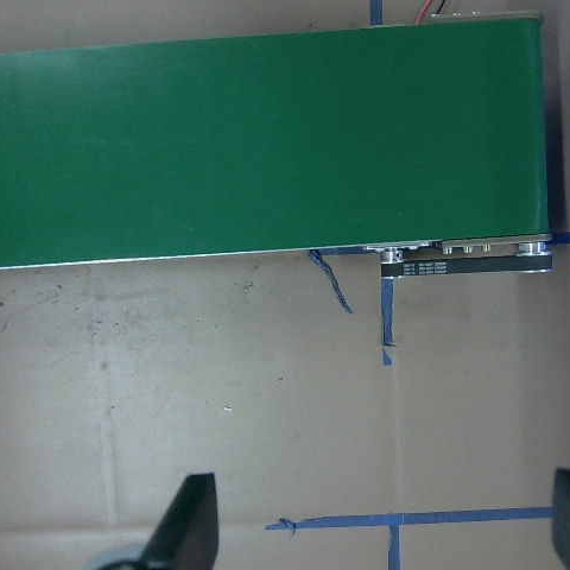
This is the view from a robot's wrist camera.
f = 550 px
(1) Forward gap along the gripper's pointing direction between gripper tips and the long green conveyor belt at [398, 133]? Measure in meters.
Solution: Approximately 0.246 meters.
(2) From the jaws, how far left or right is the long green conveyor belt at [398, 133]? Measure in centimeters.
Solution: Right: 2.8 centimeters.
